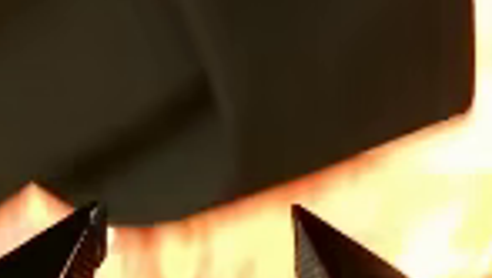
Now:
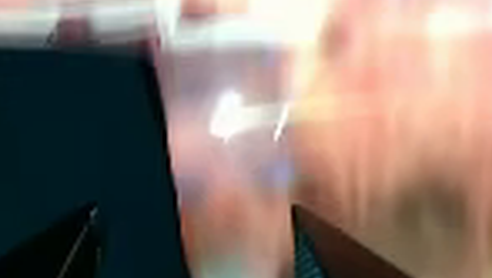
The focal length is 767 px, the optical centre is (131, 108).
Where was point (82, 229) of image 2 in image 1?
on the gripper
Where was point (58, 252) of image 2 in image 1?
on the gripper
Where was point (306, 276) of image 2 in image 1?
on the gripper
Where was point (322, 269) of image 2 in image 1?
on the gripper
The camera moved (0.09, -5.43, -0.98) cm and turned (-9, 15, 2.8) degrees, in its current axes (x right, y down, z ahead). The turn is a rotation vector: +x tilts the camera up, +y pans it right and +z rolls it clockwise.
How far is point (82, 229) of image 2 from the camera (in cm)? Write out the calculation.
Same point in image 1: it moves with the camera, so can't triangulate
Depth by eye ≈ 14.8 cm
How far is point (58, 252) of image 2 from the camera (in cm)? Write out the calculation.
Same point in image 1: it moves with the camera, so can't triangulate
Depth by eye ≈ 13.6 cm
